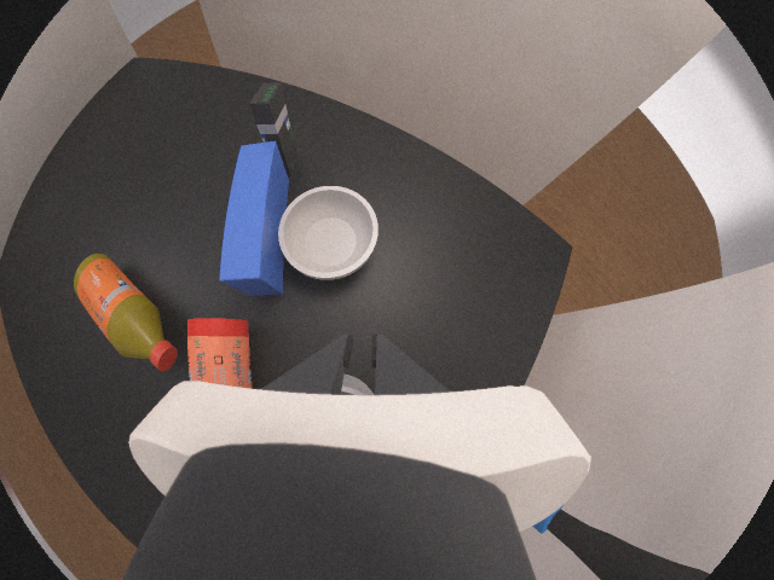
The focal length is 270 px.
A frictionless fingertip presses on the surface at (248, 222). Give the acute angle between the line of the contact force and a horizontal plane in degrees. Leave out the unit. 90
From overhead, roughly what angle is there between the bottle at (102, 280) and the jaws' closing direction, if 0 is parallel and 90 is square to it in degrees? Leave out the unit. 29
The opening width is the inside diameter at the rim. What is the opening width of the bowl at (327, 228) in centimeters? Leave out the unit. 8
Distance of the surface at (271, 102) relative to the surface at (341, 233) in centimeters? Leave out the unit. 15
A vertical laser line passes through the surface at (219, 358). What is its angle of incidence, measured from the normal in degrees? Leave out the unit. 29
